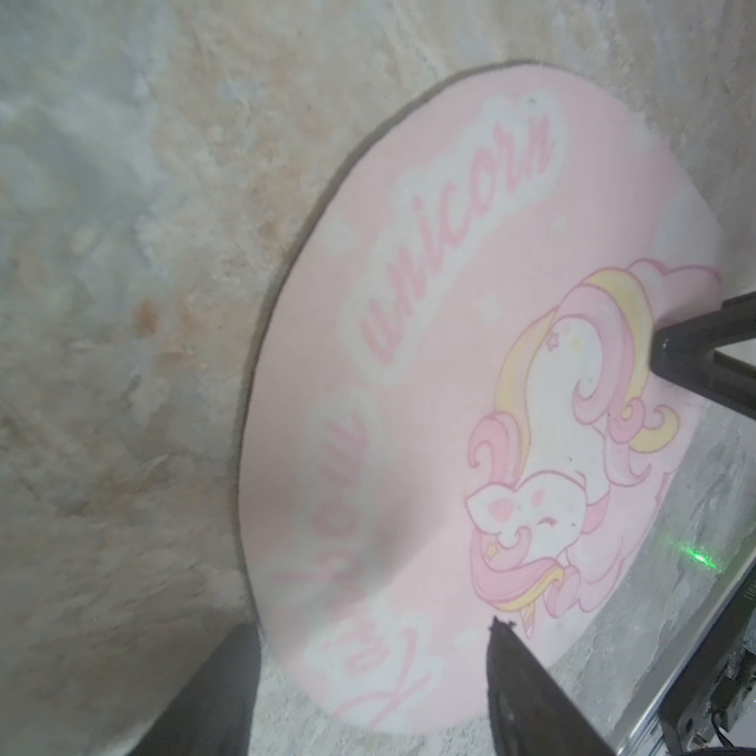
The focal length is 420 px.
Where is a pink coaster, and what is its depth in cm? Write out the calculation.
Location: (469, 434)
Endpoints: (325, 710), (611, 97)
Apparent size = sqrt((611 - 325)**2 + (710 - 97)**2) = 676 px
True size ~ 16.5 cm
Depth = focal length * true size / apparent size = 420 * 16.5 / 676 = 10.3 cm
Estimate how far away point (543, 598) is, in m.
0.148
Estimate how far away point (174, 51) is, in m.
0.063
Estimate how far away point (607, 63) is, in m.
0.106
